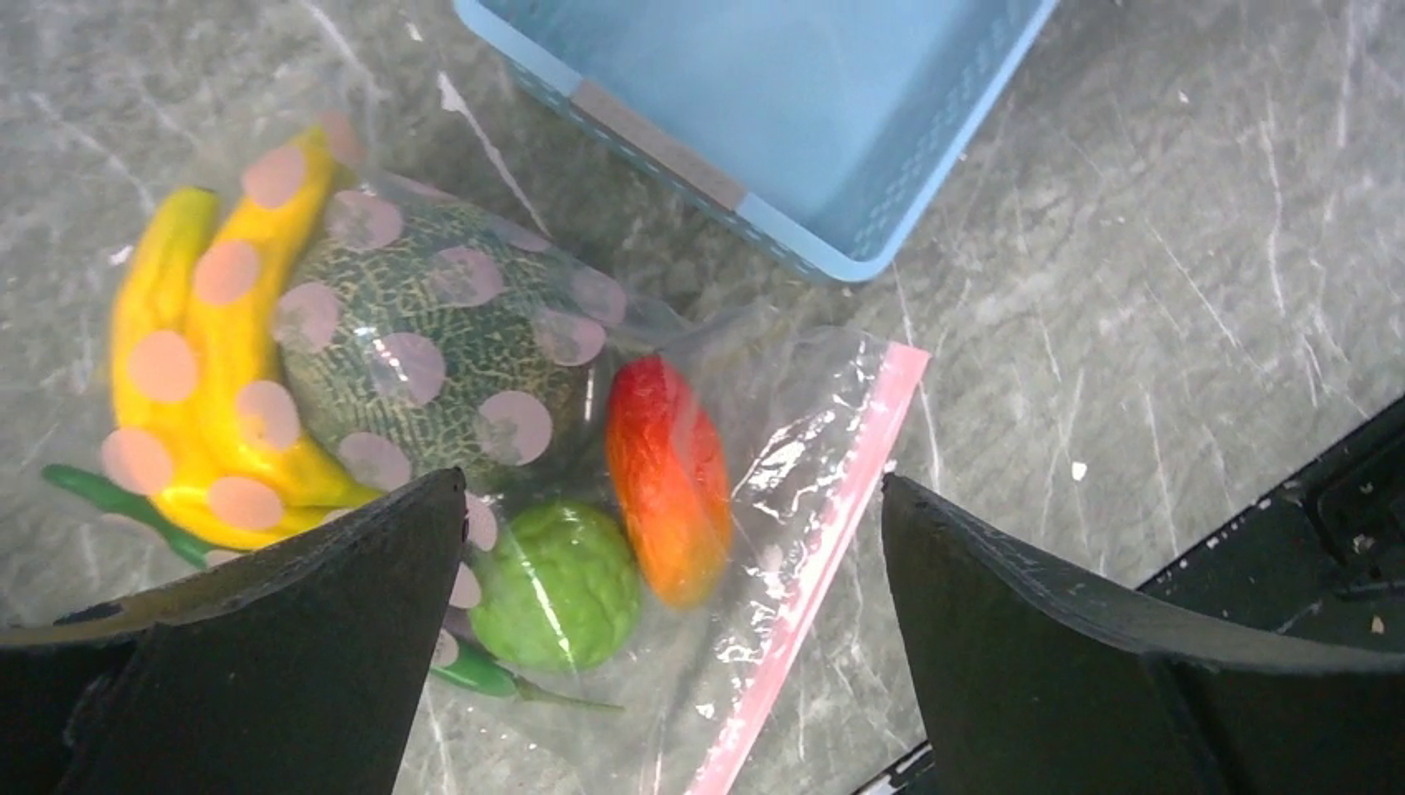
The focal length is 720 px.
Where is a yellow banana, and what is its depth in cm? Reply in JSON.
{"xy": [199, 399], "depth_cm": 25.2}
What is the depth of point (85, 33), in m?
0.348
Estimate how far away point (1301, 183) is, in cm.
40.4
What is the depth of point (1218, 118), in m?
0.400
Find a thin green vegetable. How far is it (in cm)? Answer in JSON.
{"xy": [101, 499], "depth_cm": 27.6}
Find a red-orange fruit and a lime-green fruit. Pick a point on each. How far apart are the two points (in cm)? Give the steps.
Red-orange fruit: pixel (668, 472), depth ≈ 30.2 cm
Lime-green fruit: pixel (554, 580), depth ≈ 28.1 cm
Difference in the image plane ≈ 6.0 cm
Depth difference = 30.2 − 28.1 = 2.1 cm
Distance = √(difference in the image plane² + depth difference²) = √(6.0² + 2.1²) = 6.4 cm
